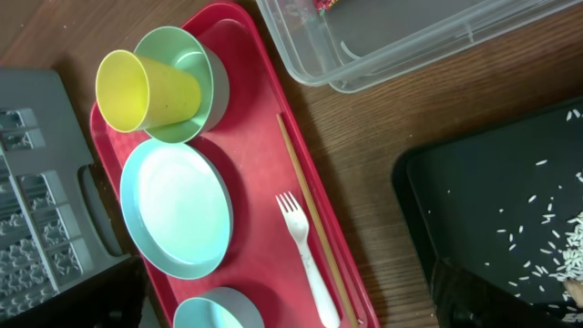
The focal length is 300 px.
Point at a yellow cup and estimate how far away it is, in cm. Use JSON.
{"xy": [148, 92], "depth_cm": 26.2}
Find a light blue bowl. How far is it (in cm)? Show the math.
Position in the image: (205, 311)
Edge pixels: (178, 307), (255, 307)
Span in pixels = 255 - 178 = 77 px
Real span ≈ 9.5 cm
Depth = focal length × real span / span in pixels = 300 × 9.5 / 77 = 37.0 cm
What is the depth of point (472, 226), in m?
0.250
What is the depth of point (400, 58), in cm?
24.9
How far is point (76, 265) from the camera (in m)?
0.401
